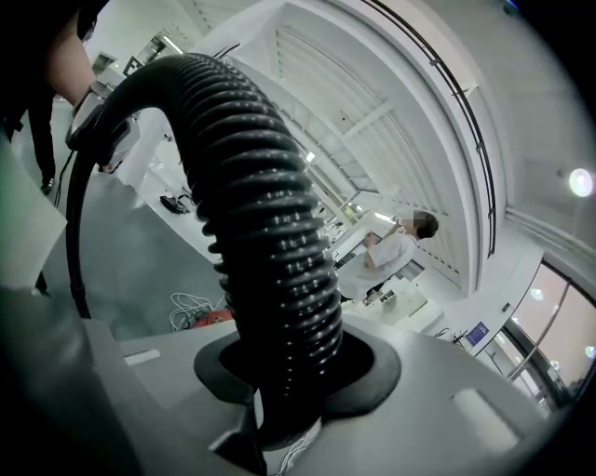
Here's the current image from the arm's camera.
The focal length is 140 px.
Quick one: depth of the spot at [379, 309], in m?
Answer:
3.157 m
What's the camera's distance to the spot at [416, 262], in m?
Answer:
3.695 m
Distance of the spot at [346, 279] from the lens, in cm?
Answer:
98.7 cm
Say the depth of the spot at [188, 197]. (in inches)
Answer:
40.2 in
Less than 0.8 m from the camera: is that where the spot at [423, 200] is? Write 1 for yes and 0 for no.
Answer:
0
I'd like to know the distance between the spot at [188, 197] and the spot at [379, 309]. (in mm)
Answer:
4289 mm
